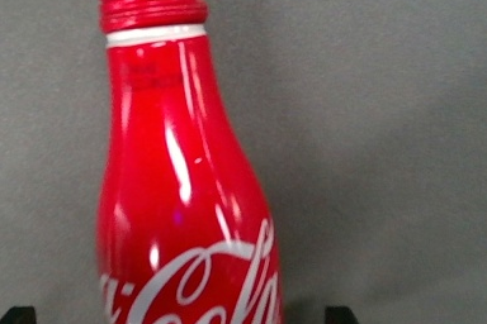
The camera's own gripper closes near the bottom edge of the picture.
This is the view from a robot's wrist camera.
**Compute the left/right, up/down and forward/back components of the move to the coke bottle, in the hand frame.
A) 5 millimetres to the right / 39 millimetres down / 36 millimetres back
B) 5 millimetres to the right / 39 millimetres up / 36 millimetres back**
B

